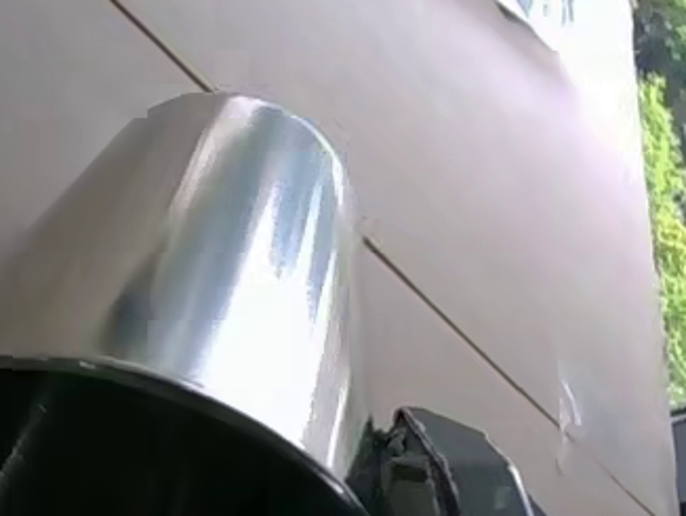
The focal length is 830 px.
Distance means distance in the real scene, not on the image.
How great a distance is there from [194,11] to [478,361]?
0.14m

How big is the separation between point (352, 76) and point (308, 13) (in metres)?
0.02

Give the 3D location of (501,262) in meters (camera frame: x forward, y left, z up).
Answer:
(0.320, -0.059, -0.002)

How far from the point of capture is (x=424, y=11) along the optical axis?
1.140 ft

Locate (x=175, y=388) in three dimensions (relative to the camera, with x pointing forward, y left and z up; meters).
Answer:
(0.068, 0.014, -0.011)

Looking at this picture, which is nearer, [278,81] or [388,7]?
[278,81]

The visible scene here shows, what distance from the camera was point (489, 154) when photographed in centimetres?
35.1

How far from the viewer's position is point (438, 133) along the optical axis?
31.7 cm

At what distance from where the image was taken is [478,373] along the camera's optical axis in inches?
10.70

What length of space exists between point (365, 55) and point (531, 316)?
0.12 metres

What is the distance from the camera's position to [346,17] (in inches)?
11.36

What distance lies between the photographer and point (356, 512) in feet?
0.23

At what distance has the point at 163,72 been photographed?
19.9 cm

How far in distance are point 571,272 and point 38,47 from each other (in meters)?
0.27

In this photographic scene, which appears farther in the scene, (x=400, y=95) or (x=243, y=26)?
(x=400, y=95)

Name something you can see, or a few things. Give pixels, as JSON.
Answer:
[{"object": "shiny silver metal cup", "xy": [112, 460]}]

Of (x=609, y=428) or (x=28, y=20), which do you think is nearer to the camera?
(x=28, y=20)

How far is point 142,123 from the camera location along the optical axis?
5.05 inches
